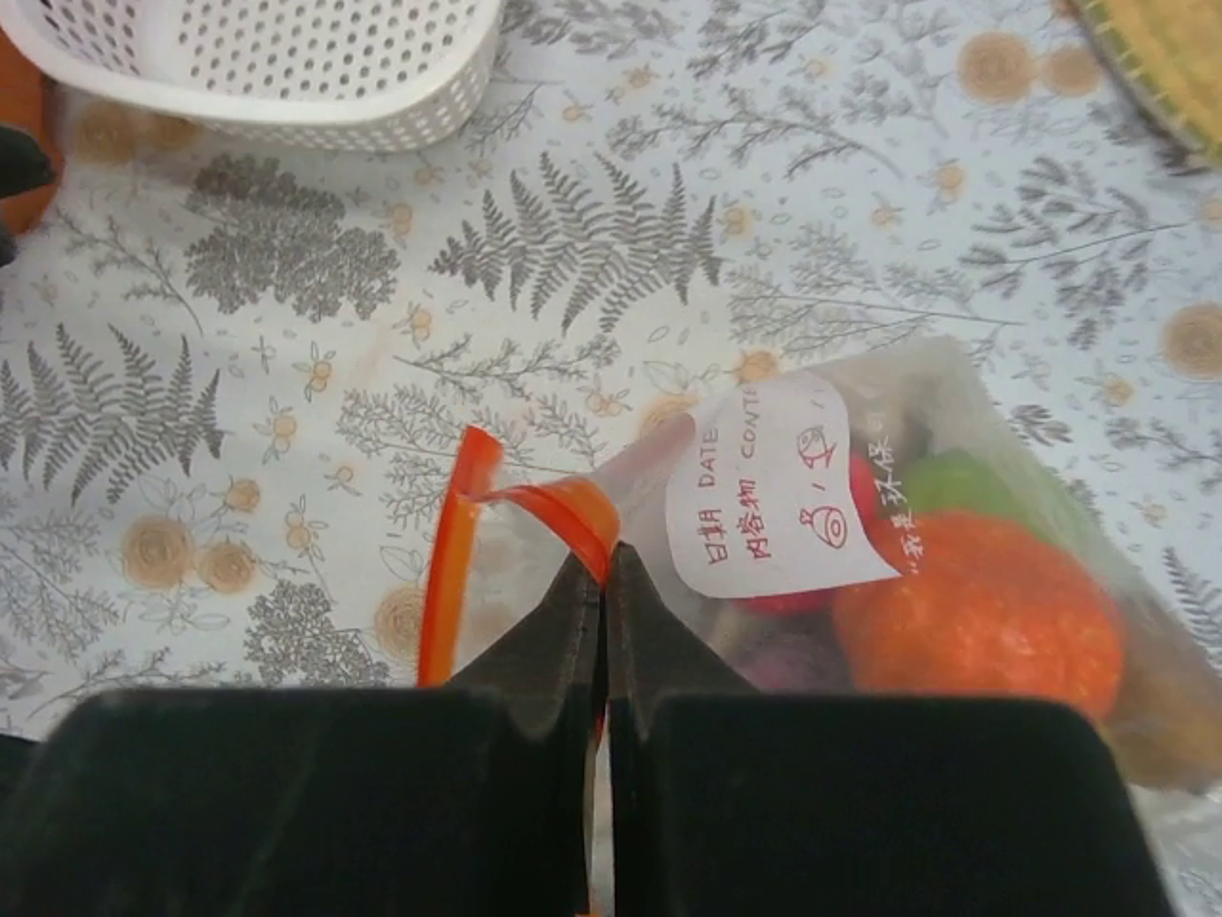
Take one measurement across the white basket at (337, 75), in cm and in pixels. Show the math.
Actual size ≈ 19.4 cm
Opposite edges: (50, 75), (489, 75)
Apparent size = 489 − 50 = 439 px
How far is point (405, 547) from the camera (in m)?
0.40
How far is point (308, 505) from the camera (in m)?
0.40
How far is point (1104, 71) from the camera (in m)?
0.40
